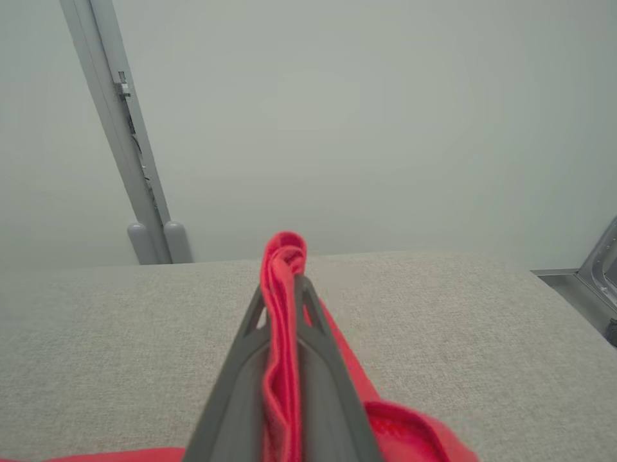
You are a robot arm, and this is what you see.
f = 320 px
[INFO] Euclidean distance the surface at <191, 271> to the surface at <81, 153>: 370 mm
[INFO] estimated depth of the surface at <81, 153>: 508 mm
[INFO] the surface at <134, 351> camera distance: 218 mm
[INFO] the surface at <250, 25> vs the surface at <396, 342> farther: the surface at <250, 25>
[INFO] estimated depth of the surface at <354, 327>: 255 mm
[INFO] the surface at <602, 387> depth value: 225 mm
[INFO] depth to the surface at <191, 271>: 313 mm
